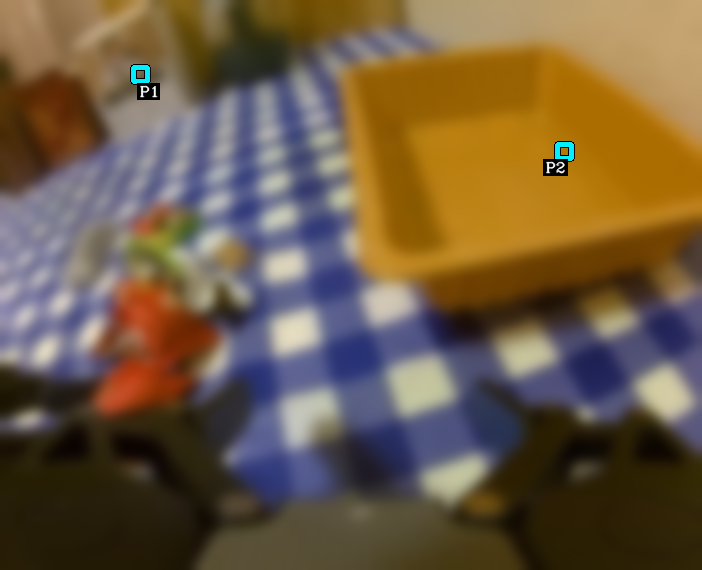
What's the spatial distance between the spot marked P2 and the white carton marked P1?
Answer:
approx. 55.1 centimetres
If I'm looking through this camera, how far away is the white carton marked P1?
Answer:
approx. 48.7 centimetres
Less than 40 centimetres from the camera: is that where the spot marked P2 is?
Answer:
yes
